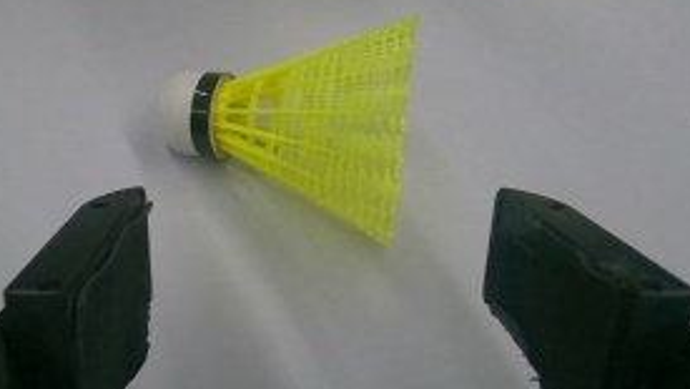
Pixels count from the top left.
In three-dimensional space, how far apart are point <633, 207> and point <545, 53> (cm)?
Looks like 7.6 cm.
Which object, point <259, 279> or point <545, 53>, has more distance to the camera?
Point <545, 53>, by depth.
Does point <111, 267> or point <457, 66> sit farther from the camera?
It's point <457, 66>.
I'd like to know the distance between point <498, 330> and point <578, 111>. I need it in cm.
10.7 cm or so.
